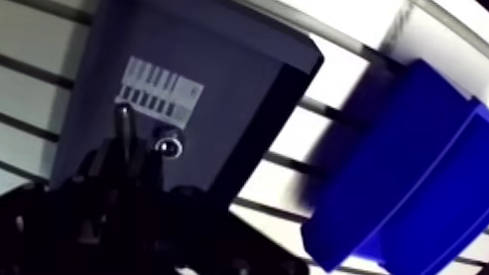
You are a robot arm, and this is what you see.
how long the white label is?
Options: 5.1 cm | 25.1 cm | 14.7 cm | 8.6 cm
5.1 cm
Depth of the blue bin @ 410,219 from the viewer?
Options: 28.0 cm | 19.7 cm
28.0 cm
